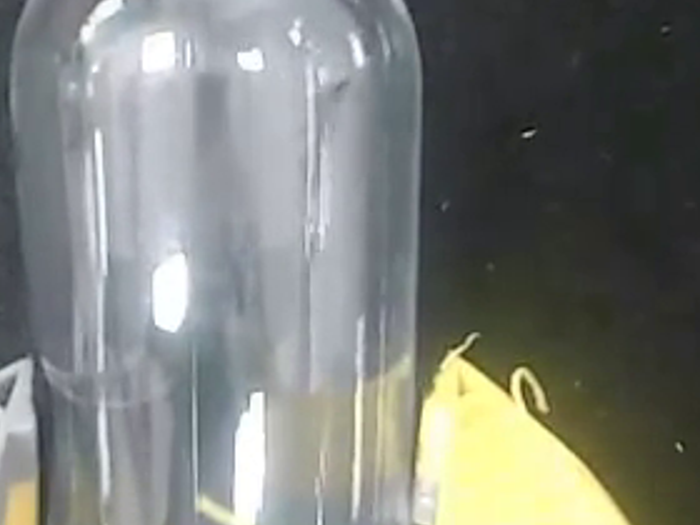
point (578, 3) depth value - 14.7cm.
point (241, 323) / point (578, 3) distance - 6.5cm.
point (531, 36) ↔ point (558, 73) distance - 0.6cm.
